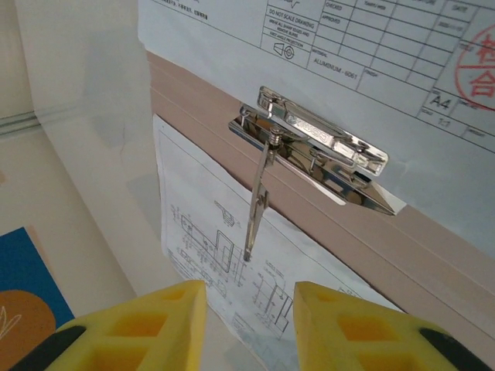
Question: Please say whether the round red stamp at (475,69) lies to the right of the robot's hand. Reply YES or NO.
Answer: YES.

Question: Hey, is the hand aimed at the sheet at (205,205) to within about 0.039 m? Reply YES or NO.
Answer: NO.

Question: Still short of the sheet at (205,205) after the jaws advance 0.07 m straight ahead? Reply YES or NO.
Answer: YES.

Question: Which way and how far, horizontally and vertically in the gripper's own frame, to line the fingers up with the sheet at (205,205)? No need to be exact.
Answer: 0.04 m left, 0.06 m down.

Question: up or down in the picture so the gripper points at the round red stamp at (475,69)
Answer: Up.

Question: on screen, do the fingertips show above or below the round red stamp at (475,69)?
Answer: Below.

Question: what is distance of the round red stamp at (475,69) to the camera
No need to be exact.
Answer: 0.09 m.

